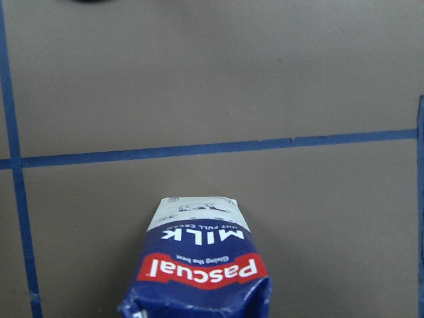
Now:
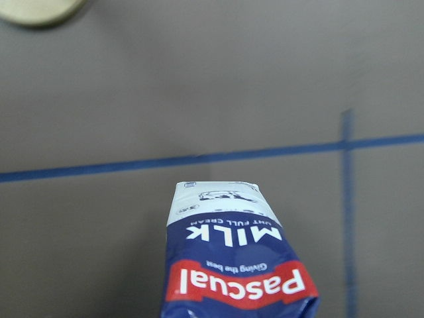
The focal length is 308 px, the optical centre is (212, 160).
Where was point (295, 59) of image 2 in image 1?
out of view
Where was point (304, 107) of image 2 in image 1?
out of view
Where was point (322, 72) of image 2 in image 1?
out of view
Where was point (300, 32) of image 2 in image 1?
out of view
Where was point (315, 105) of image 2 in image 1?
out of view
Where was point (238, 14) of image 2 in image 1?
out of view
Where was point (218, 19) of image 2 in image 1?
out of view
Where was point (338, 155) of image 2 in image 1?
out of view
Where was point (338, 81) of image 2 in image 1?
out of view
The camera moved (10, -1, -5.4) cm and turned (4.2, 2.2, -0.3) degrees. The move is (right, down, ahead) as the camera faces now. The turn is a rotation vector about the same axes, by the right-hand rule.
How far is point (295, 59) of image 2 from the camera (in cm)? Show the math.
Match in image 1: out of view, so can't triangulate
Estimated depth ≈ 36.3 cm
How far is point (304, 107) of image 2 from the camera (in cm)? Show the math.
Match in image 1: out of view, so can't triangulate
Estimated depth ≈ 36.5 cm
